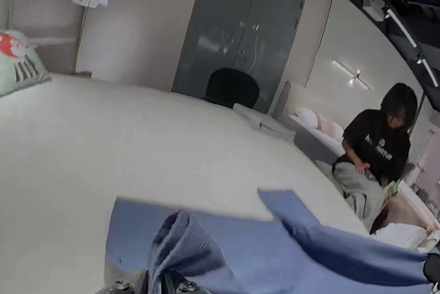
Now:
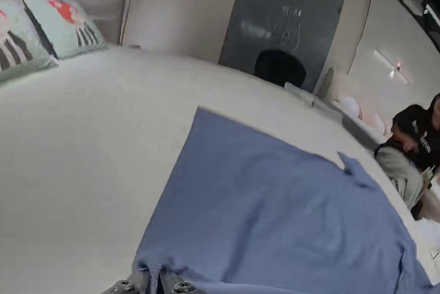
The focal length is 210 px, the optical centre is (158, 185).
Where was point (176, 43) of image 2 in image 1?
[131, 66]
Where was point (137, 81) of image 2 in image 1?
[59, 126]
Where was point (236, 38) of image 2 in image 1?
[192, 56]
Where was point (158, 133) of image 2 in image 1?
[54, 200]
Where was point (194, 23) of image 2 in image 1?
[149, 45]
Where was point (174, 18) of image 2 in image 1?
[129, 40]
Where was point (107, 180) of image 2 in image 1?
out of view
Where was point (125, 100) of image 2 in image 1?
[36, 154]
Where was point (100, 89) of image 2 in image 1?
[17, 140]
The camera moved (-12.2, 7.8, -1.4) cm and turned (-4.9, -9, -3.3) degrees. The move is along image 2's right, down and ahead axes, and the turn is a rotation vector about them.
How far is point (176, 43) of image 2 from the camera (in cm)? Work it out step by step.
In image 1: (131, 66)
Lens distortion: too large to triangulate
Depth by eye ≈ 231.6 cm
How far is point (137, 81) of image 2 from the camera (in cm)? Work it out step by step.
In image 1: (59, 126)
Lens distortion: too large to triangulate
Depth by eye ≈ 57.7 cm
